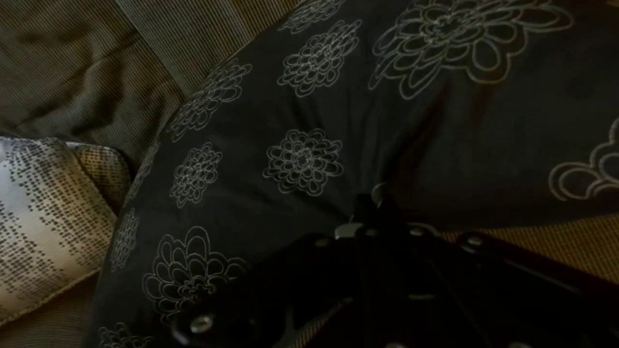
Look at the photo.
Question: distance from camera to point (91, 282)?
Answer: approximately 699 mm

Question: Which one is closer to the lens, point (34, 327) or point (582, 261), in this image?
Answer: point (582, 261)

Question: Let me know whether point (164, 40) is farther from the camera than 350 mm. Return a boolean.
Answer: true

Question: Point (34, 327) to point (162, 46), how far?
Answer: approximately 560 mm

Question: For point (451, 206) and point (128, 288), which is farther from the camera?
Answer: point (128, 288)

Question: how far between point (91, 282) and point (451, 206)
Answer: approximately 767 mm

